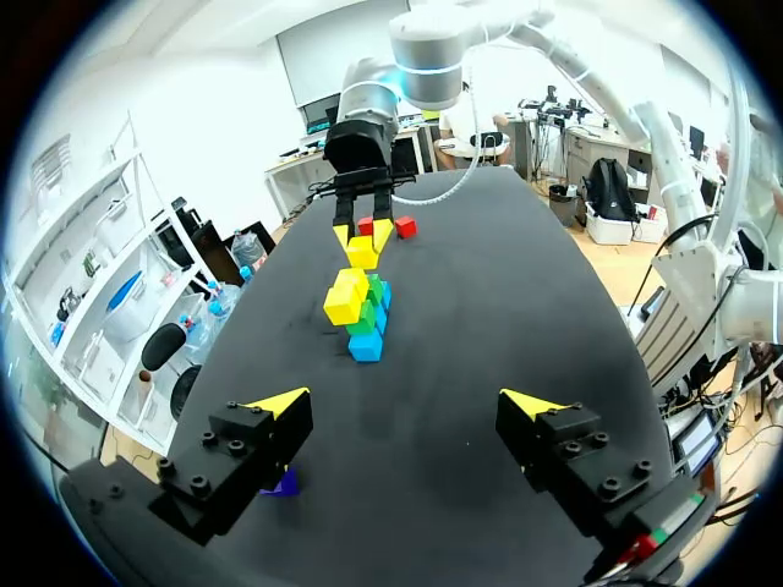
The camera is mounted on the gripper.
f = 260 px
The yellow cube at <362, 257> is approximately 4 cm in width.
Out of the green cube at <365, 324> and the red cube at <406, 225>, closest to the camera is the green cube.
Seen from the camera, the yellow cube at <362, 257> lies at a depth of 30 cm.
